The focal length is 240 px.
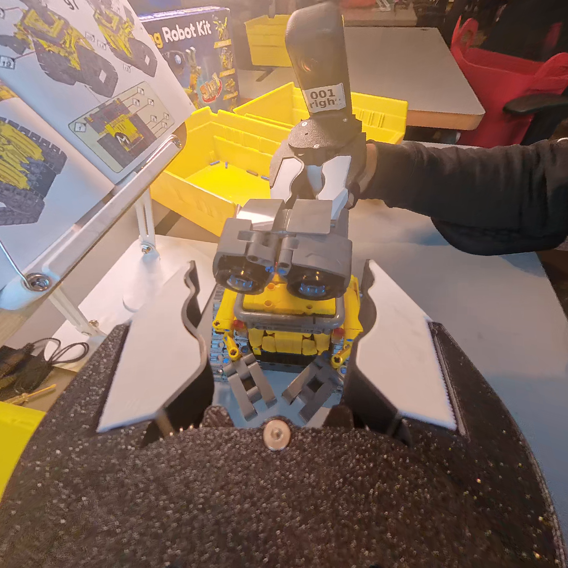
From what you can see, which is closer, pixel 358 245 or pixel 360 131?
pixel 360 131

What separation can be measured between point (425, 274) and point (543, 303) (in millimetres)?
144

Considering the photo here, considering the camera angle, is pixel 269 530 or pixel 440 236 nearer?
pixel 269 530

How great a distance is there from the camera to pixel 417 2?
2629mm

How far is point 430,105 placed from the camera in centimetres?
57.0

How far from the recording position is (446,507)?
0.139 feet

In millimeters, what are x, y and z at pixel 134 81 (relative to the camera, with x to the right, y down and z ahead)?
(-142, -192, 226)

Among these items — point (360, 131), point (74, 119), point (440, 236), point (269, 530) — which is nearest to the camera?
point (269, 530)

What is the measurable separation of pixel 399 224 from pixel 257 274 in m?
0.35

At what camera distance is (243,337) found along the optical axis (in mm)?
205

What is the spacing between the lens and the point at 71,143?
0.577 feet

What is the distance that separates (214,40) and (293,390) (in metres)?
0.67

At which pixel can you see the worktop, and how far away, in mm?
(461, 307), 311 mm

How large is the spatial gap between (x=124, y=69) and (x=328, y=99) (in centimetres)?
19.2

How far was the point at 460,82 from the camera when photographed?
66.6cm

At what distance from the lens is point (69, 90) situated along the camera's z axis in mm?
177

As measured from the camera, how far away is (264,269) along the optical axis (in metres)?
0.15

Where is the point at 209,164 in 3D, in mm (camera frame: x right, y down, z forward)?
(-170, -272, 545)
